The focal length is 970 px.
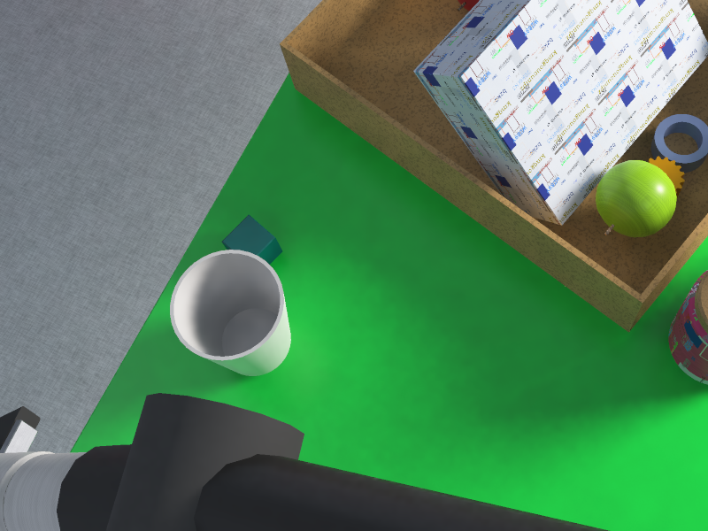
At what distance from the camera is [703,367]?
0.74 meters

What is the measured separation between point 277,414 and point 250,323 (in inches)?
3.29

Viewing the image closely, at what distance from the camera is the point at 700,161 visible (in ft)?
2.71

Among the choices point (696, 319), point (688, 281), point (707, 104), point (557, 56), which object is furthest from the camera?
point (707, 104)

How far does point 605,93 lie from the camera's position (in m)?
0.78

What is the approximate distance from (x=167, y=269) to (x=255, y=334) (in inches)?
40.23

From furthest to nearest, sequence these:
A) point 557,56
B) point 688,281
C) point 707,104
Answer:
point 707,104 → point 688,281 → point 557,56

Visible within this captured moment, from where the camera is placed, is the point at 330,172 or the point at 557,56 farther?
the point at 330,172

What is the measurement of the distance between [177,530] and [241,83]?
161.2 centimetres

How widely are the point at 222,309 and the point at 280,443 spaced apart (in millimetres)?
391

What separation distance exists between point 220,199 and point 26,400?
1.04 m

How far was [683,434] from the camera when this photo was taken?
0.76 meters

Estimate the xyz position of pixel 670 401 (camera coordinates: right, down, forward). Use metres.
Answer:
(0.252, 0.108, 0.771)

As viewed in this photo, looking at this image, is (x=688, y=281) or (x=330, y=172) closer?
(x=688, y=281)

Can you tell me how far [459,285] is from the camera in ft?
2.72

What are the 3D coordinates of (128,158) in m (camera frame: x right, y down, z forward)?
(-0.445, -0.211, 1.915)

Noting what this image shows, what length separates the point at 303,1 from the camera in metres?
2.00

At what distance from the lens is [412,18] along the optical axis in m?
0.93

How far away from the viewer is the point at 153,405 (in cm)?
44.4

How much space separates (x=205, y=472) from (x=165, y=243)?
1453 millimetres

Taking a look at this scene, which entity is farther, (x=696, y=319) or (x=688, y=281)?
(x=688, y=281)

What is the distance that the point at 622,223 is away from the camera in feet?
2.53

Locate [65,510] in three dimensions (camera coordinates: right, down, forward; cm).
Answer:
(-13.9, 11.8, 46.8)
